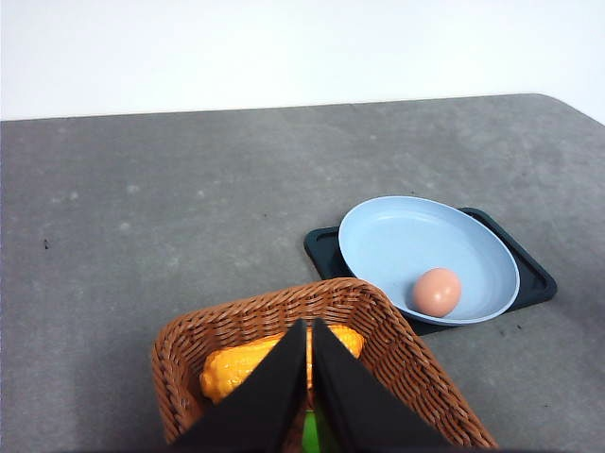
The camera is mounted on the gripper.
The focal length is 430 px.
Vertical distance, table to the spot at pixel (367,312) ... 4.8 cm
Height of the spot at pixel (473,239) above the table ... 1.5 cm
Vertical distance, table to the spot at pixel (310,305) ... 5.2 cm
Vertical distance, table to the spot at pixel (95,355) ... 0.0 cm
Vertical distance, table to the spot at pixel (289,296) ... 6.4 cm
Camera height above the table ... 34.1 cm
